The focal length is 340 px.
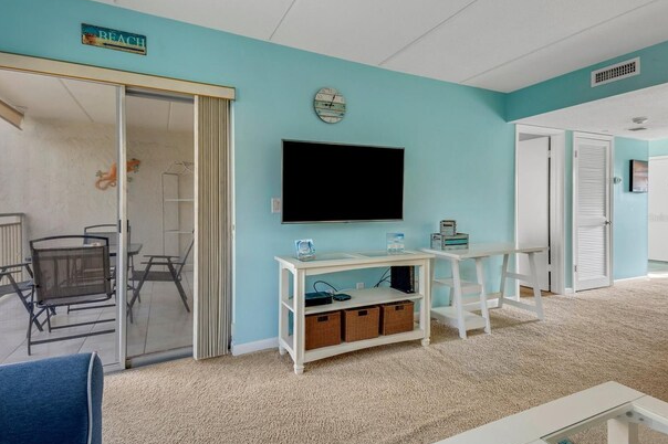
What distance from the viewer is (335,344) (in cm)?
257

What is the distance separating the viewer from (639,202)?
5195mm

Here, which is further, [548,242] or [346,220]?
[548,242]

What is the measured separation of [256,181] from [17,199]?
1505 mm

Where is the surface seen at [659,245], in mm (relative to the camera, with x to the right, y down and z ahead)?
(6317, 457, 6554)

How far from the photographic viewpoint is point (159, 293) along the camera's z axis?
2.65m

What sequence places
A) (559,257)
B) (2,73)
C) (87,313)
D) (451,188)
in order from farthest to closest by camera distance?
1. (559,257)
2. (451,188)
3. (87,313)
4. (2,73)

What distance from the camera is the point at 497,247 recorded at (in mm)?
3310

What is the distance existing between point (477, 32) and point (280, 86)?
1.58 m

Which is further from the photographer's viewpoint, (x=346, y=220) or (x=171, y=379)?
(x=346, y=220)

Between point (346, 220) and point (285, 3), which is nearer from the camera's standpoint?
point (285, 3)

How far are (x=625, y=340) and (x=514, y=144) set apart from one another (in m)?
2.27

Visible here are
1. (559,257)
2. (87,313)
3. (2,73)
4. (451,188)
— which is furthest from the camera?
(559,257)

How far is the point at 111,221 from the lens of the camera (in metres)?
2.38

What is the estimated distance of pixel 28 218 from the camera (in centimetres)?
217

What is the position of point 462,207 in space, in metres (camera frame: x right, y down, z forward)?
(1.42, -0.17, 3.71)

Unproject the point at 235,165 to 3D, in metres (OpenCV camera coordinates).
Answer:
(-0.77, -0.45, 2.63)

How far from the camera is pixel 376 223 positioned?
10.5 feet

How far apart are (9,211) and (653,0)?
14.1 ft

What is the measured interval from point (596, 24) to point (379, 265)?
2381 mm

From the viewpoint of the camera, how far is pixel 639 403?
1.37 m

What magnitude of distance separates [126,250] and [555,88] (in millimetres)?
4201

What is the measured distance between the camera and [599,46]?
2.78 meters
